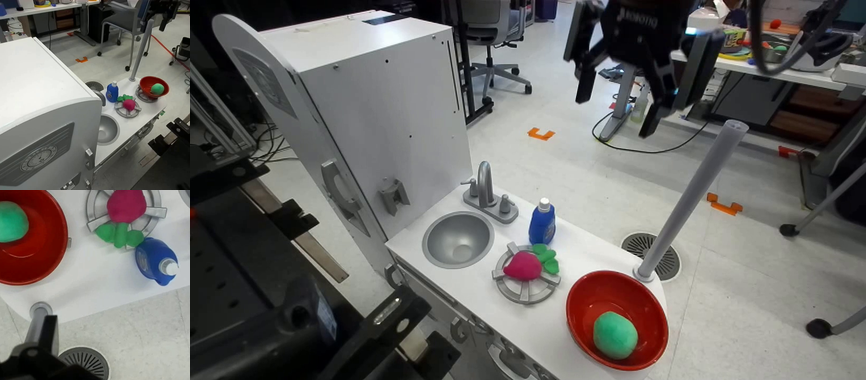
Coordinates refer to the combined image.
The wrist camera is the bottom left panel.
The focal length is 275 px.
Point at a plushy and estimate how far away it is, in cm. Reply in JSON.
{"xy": [6, 222], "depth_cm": 40.0}
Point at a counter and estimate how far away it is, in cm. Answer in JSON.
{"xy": [92, 278], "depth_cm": 50.7}
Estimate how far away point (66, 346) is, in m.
1.023
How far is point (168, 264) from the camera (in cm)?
38.5
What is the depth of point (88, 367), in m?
1.041
